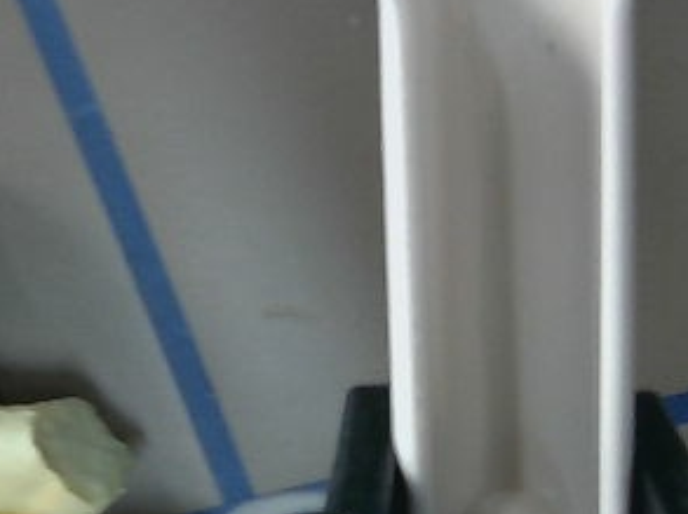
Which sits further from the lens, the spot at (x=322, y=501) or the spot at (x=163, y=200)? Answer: The spot at (x=163, y=200), by depth.
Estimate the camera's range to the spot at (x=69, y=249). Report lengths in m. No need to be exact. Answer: Depth: 0.28 m.
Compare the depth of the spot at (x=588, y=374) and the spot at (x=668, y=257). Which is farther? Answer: I'd go with the spot at (x=668, y=257).
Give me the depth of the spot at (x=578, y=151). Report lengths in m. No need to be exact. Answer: I'd estimate 0.14 m.
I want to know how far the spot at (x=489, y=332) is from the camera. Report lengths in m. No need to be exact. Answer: Around 0.14 m.
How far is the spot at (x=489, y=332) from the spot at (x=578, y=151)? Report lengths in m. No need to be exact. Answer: About 0.03 m apart.
